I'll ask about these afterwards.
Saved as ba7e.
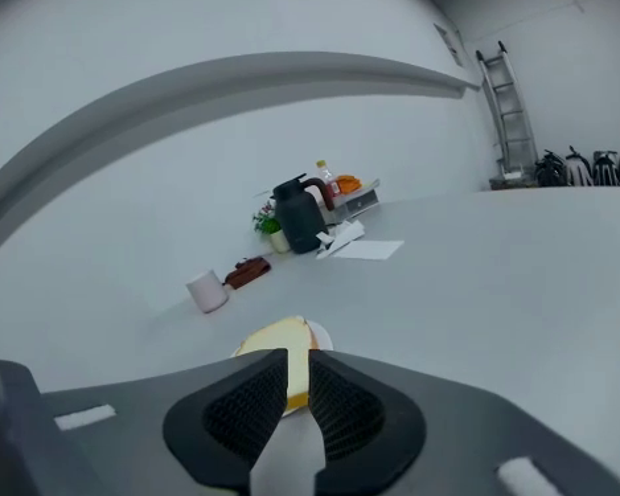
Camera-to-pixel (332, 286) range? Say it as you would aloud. thirty-six centimetres
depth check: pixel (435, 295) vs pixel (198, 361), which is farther pixel (198, 361)
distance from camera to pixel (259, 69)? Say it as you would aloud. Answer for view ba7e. sixty-four centimetres
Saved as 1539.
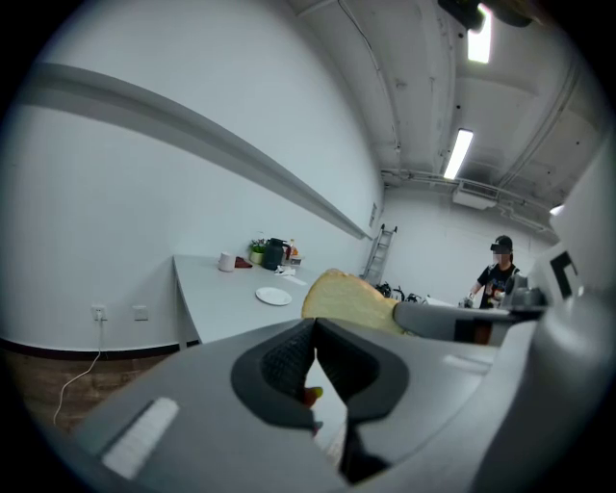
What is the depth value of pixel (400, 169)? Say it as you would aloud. two hundred fifty-nine centimetres
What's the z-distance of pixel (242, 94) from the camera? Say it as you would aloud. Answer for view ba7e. sixty-seven centimetres
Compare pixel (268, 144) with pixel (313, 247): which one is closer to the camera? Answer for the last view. pixel (268, 144)
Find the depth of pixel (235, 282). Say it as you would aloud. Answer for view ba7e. fifty-six centimetres
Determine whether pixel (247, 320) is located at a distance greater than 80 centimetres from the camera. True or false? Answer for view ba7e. false
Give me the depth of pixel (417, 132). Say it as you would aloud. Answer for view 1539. one hundred seventy-four centimetres
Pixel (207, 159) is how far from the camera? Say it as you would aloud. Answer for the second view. sixty-six centimetres
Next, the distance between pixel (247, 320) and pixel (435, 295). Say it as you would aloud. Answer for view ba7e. thirty-two centimetres
